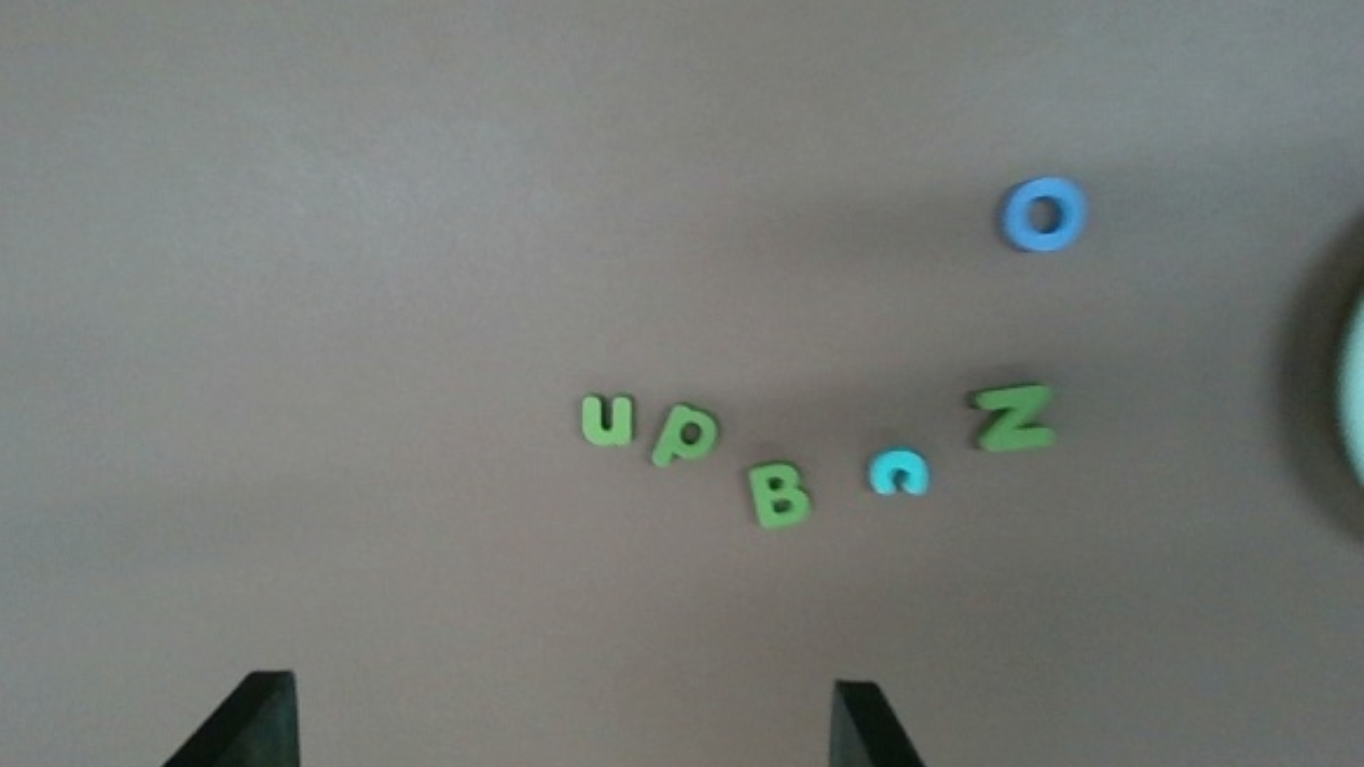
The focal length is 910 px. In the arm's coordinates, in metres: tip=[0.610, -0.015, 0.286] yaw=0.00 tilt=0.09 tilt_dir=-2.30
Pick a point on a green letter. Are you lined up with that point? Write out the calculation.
Green letter: pixel (780, 494)
Where the gripper would land: (638, 413)
Offset right in the picture ≈ 0.070 m
Offset up in the picture ≈ -0.039 m
Picture right, in the arm's axes = (cos(yaw), sin(yaw)) = (cos(0.00), sin(0.00)) = (1.000, 0.000)
Picture up, in the arm's axes = (-sin(yaw), cos(yaw)) = (0.000, 1.000)
Move = offset right × picture right + offset up × picture up = 0.070 × (1.000, 0.000) + (-0.039) × (0.000, 1.000) = (0.070, -0.039) m
New position = tip + move = (0.610, -0.015) + (0.070, -0.039) = (0.680, -0.054) m
Distance to move = √(0.070² + (-0.039)²) = 0.080 m
Lined up (within 0.02 m)? 0.080 ≥ 0.02, so no
